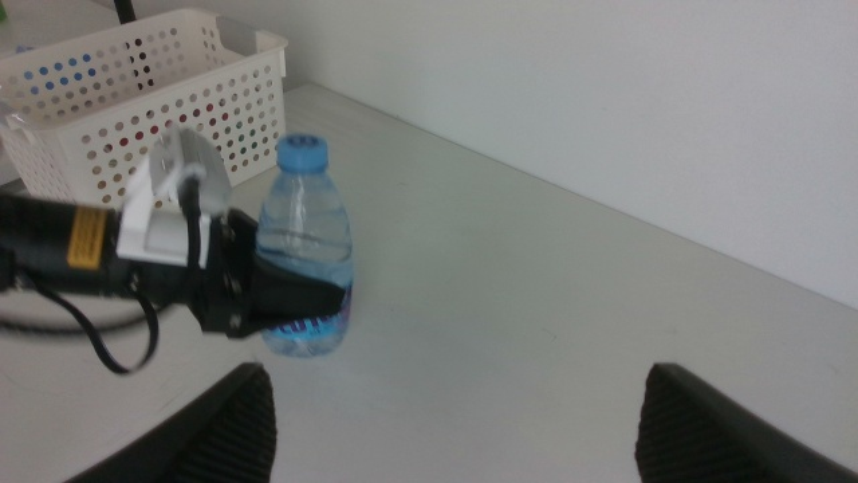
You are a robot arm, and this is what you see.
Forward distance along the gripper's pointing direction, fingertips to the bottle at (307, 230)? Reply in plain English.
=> The bottle at (307, 230): 29.4 centimeters.
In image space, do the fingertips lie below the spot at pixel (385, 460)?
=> No.
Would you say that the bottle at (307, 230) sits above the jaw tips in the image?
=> Yes.
